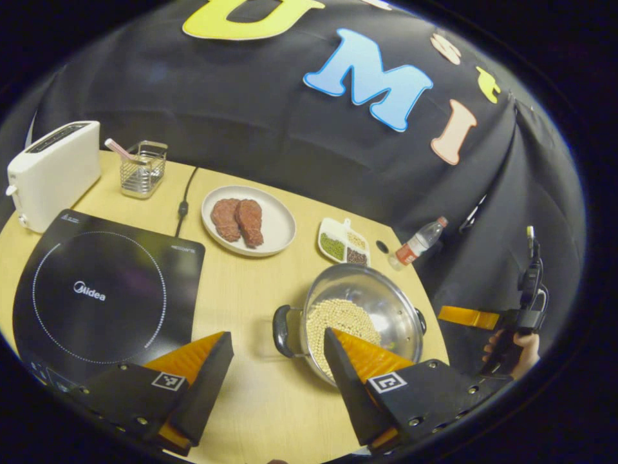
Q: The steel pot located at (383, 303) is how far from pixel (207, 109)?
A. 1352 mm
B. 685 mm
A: B
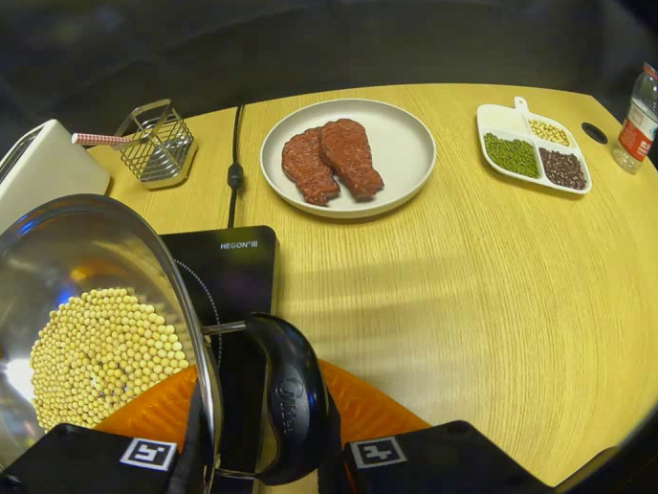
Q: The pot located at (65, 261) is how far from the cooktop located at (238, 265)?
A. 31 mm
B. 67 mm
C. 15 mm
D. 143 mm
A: D
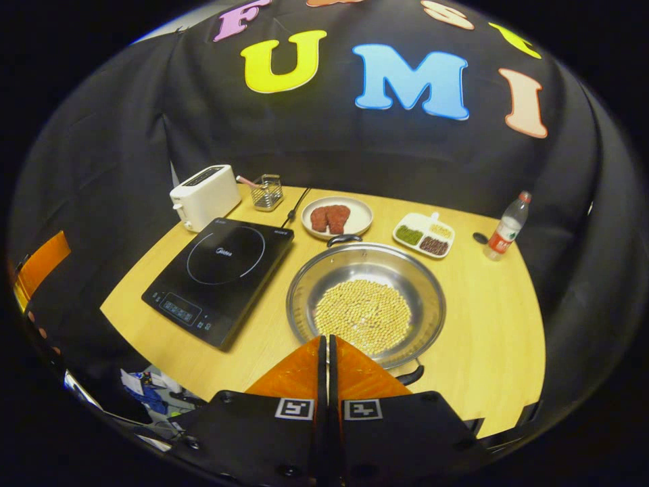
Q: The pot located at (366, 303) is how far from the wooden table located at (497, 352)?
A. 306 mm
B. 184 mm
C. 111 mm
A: A
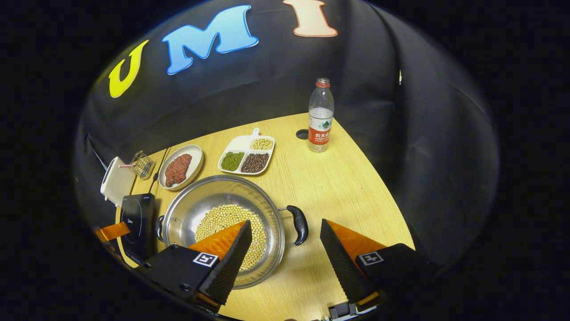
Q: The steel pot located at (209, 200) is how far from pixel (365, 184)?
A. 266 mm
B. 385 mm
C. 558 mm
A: B
